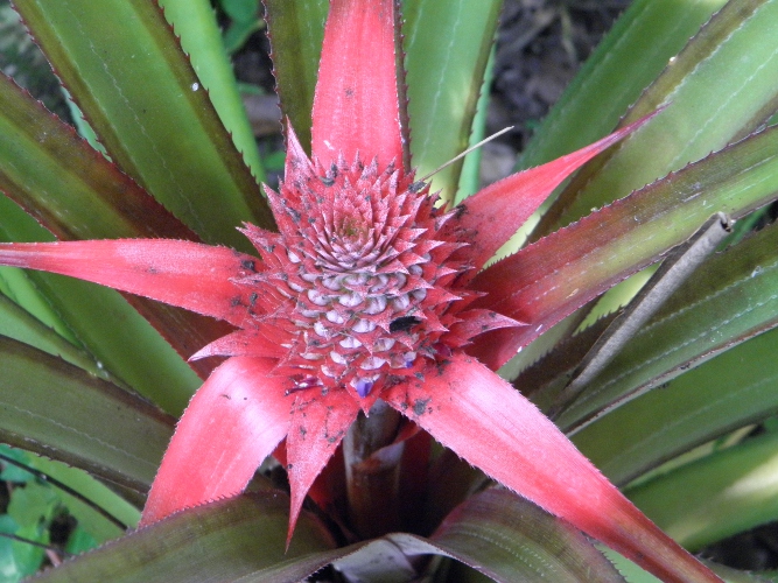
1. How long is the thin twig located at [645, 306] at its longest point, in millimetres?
87 millimetres
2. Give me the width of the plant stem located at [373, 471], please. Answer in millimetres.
23 millimetres
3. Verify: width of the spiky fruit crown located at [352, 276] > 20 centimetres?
no
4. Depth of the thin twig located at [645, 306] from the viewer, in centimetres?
38.8 centimetres
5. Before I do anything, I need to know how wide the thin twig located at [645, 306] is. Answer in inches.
0.3 inches
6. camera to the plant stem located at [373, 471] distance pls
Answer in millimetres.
500 millimetres
